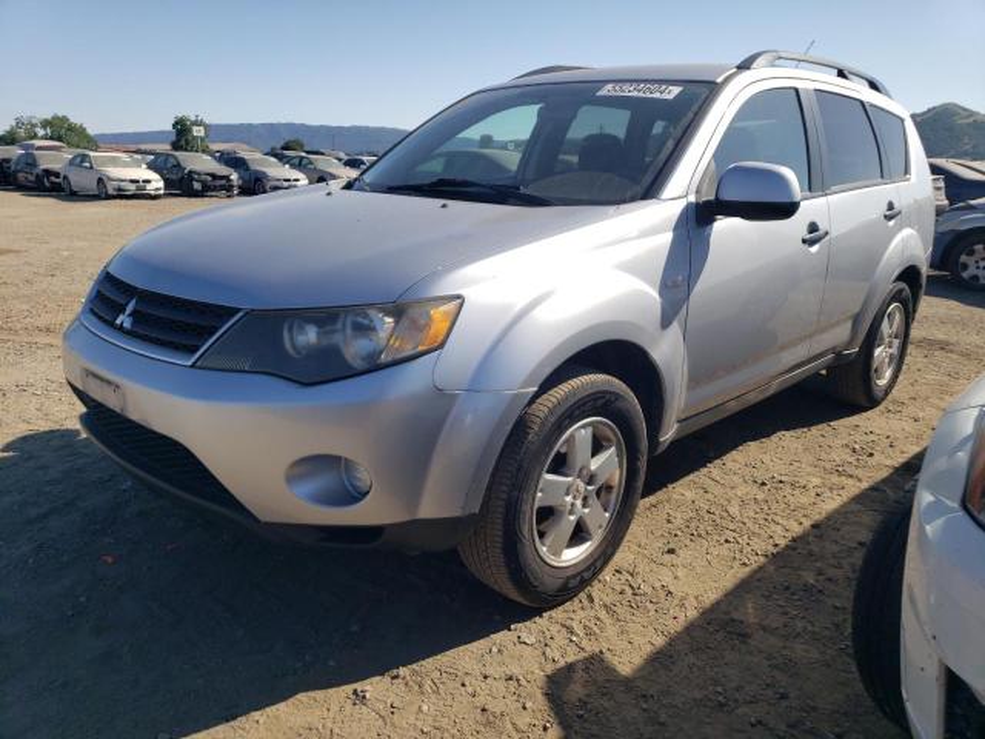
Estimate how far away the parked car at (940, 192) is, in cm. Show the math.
Endpoints: (936, 174), (941, 214)
Real size ~ 28.2 cm
Size in pixels = sqrt((941 - 936)**2 + (214 - 174)**2) = 40 px
Focal length ~ 760 px
Distance = focal length * real size / size in pixels = 760 * 28.2 / 40 = 535.8 cm
